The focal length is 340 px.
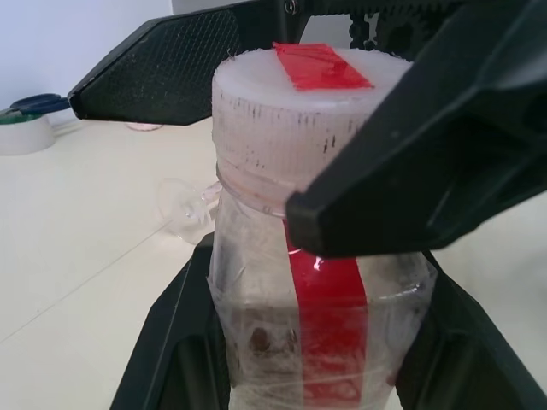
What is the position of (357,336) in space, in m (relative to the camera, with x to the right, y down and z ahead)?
(0.015, 0.023, 0.059)

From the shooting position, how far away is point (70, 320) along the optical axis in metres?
0.245

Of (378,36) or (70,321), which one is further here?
(70,321)

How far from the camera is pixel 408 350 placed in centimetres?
6.4

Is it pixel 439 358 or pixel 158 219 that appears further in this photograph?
pixel 158 219

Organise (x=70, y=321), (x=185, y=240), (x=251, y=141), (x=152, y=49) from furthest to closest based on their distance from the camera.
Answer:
(x=185, y=240)
(x=70, y=321)
(x=152, y=49)
(x=251, y=141)

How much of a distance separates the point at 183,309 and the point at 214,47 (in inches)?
2.54

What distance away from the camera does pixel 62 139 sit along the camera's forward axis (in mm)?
549

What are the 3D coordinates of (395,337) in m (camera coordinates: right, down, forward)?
(0.022, 0.024, 0.061)

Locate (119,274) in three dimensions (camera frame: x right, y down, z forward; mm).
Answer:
(-132, 57, 287)

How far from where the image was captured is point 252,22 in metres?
0.091

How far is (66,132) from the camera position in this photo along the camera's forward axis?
575 millimetres

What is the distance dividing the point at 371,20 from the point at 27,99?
2.068 feet

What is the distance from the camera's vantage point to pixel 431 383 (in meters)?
0.061

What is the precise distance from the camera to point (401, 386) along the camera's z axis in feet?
0.219

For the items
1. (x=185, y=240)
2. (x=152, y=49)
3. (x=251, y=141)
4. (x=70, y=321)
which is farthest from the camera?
(x=185, y=240)

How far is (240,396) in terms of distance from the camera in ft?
0.223

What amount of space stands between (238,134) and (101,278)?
27.8cm

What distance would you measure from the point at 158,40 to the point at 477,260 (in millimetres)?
322

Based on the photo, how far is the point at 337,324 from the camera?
58mm

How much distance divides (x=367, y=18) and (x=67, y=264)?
309 mm

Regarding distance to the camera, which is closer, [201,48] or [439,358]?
[439,358]
